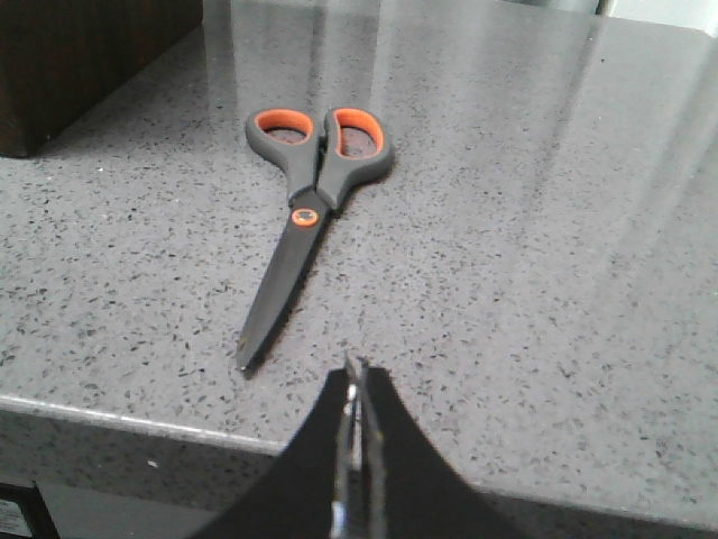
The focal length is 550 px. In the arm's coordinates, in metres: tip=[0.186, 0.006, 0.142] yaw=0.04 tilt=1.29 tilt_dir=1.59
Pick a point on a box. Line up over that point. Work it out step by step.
Box: at (79, 56)
Spot straight below the gripper: (360, 490)
Error right in the image ~ -0.132 m
Error up in the image ~ 0.195 m
Image right, in the arm's axes = (cos(yaw), sin(yaw)) = (cos(0.04), sin(0.04)) = (0.999, 0.040)
Image up, in the arm's axes = (-sin(yaw), cos(yaw)) = (-0.040, 0.999)
Move = error right * image right + error up * image up = -0.132 * (0.999, 0.040) + 0.195 * (-0.040, 0.999) = (-0.140, 0.190) m
Goal = tip + move = (0.186, 0.006) + (-0.140, 0.190) = (0.046, 0.196) m
Distance to move = sqrt((-0.140)**2 + 0.190**2) = 0.236 m
Lined up before moving (within 0.02 m)? 0.236 >= 0.02, so no
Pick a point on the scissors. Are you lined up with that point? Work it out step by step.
Scissors: at (307, 202)
Spot straight below the gripper: (360, 490)
Error right in the image ~ -0.020 m
Error up in the image ~ 0.118 m
Image right, in the arm's axes = (cos(yaw), sin(yaw)) = (cos(0.04), sin(0.04)) = (0.999, 0.040)
Image up, in the arm's axes = (-sin(yaw), cos(yaw)) = (-0.040, 0.999)
Move = error right * image right + error up * image up = -0.020 * (0.999, 0.040) + 0.118 * (-0.040, 0.999) = (-0.025, 0.117) m
Goal = tip + move = (0.186, 0.006) + (-0.025, 0.117) = (0.161, 0.123) m
Distance to move = sqrt((-0.025)**2 + 0.117**2) = 0.120 m
Lined up (within 0.02 m)? 0.120 >= 0.02, so no
